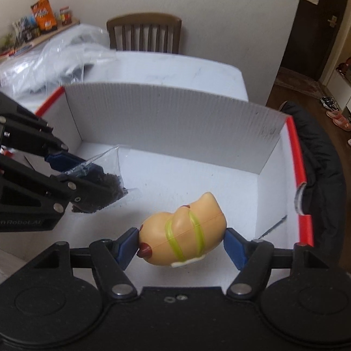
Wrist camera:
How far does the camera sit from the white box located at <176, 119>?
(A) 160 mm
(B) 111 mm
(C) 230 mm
C
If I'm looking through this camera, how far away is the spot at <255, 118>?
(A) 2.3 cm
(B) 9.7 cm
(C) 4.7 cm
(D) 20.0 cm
D
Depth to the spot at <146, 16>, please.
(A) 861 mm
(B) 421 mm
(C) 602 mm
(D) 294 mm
A
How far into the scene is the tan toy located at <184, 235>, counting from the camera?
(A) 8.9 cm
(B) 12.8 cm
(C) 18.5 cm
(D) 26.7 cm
B
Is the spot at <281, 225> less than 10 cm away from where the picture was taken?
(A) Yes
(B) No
B
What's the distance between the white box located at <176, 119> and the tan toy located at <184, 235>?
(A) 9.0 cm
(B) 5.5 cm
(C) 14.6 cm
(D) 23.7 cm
C
